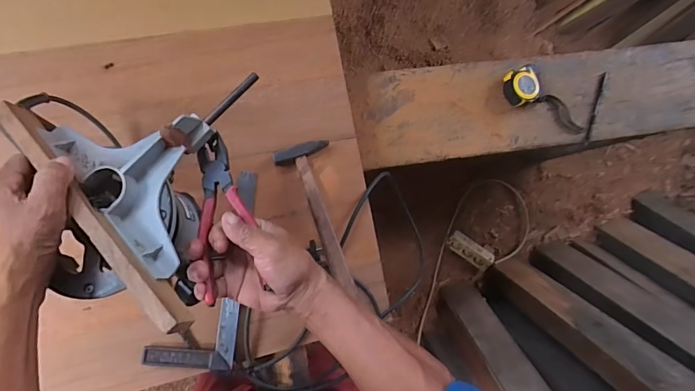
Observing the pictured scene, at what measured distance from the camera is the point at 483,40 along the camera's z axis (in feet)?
3.559

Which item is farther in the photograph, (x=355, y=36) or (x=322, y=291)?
(x=355, y=36)

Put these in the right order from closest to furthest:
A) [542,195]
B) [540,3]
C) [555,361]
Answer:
[555,361], [540,3], [542,195]

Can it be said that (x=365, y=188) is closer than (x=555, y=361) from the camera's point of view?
Yes

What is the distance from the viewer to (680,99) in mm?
769

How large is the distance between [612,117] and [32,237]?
917 mm

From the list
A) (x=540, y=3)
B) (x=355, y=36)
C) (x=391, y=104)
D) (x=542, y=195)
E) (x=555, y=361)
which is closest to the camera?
(x=391, y=104)

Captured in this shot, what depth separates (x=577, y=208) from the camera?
141.2 cm

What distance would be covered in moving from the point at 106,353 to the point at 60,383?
7.1 centimetres

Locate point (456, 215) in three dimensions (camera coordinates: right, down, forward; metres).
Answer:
(0.371, 0.066, 1.359)

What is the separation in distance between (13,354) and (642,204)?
5.514 ft

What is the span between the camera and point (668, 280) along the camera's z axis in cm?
126.7

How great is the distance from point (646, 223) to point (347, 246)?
126.2cm

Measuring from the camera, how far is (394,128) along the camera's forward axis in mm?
727

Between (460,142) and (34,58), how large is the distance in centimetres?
69.0

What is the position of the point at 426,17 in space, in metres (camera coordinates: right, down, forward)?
(0.204, -0.460, 1.023)

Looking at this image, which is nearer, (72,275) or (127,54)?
(72,275)

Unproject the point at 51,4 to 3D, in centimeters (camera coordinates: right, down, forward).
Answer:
(-44.0, -28.4, 59.4)

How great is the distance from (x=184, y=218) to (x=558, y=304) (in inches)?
40.49

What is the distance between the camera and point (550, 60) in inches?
30.20

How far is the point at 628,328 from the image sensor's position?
39.84 inches

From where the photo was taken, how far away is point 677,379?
0.858 metres

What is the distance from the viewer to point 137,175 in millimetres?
418
